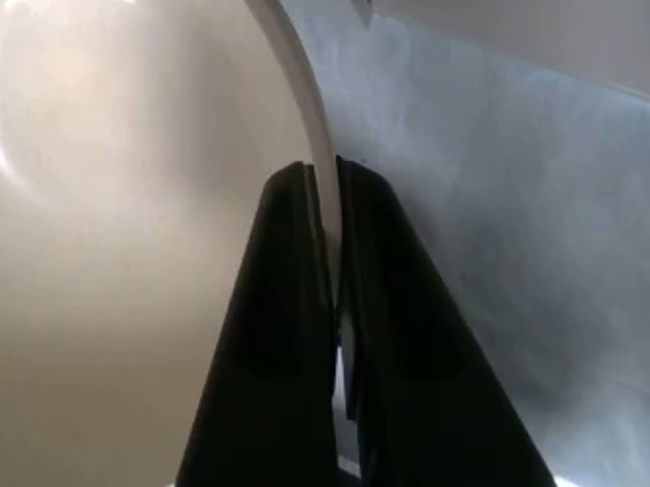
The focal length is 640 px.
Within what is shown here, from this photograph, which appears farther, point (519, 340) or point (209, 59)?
point (519, 340)

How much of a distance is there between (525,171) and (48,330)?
57.4cm

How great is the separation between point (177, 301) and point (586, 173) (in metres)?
0.575

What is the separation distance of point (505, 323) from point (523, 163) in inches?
6.73

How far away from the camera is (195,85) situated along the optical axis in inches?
6.10

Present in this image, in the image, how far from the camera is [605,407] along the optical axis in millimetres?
711

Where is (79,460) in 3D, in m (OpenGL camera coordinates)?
(-0.061, -0.053, -0.158)

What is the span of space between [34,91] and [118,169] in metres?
0.031

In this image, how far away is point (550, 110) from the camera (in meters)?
0.649

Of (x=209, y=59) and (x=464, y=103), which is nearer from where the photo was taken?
(x=209, y=59)

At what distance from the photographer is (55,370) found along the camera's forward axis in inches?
6.82

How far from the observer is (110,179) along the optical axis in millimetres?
174

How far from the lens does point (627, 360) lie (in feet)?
2.307

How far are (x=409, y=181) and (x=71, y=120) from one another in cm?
56.7

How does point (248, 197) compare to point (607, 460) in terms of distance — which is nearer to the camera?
point (248, 197)

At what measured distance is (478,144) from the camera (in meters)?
0.675

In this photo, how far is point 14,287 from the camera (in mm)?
179

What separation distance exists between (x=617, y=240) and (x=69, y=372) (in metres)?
0.617

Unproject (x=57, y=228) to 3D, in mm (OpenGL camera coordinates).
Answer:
(-77, 4, -180)

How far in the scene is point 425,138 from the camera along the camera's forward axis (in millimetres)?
691

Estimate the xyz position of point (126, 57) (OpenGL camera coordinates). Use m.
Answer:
(-0.051, 0.048, -0.158)
